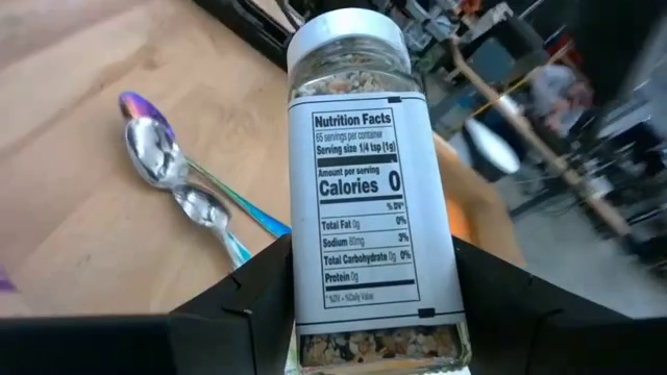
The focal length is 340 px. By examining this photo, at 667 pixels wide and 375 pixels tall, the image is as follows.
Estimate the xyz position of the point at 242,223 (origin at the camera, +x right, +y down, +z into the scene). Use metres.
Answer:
(-0.077, 0.028, 0.278)

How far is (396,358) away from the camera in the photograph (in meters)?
0.08

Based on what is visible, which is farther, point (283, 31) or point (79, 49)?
point (283, 31)

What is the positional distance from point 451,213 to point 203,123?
14.76 inches

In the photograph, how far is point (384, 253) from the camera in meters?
0.08

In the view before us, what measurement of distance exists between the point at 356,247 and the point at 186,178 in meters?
0.22

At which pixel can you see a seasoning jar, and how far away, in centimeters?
[359, 198], 8.6 centimeters

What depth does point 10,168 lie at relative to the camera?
0.659 ft

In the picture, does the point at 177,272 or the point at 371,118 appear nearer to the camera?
the point at 371,118

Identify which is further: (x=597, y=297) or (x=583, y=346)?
(x=597, y=297)

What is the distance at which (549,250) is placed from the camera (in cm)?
289.2

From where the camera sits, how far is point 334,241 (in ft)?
0.27

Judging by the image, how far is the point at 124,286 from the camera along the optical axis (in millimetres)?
201

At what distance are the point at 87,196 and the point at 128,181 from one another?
2.8cm

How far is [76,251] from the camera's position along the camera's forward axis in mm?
196

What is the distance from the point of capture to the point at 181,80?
1.094ft

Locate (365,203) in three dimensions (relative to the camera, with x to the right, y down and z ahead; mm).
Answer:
(8, 4, 86)

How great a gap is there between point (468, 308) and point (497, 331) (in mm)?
12
